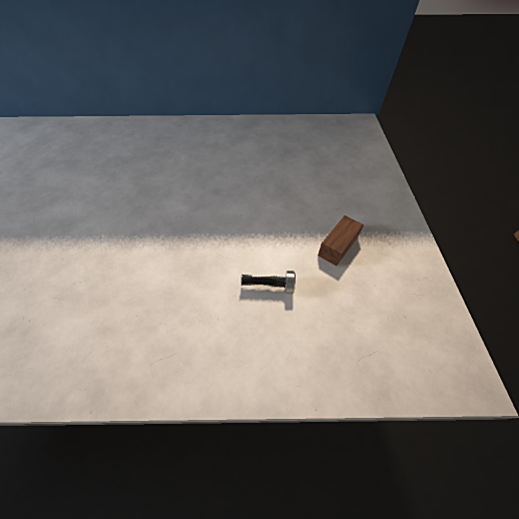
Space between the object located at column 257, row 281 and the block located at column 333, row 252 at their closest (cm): 6.9 centimeters
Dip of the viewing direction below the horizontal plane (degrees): 55 degrees
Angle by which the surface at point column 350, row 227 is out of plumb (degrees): 90 degrees
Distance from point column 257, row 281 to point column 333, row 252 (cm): 13.7 centimeters
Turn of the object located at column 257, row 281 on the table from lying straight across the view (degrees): 3 degrees
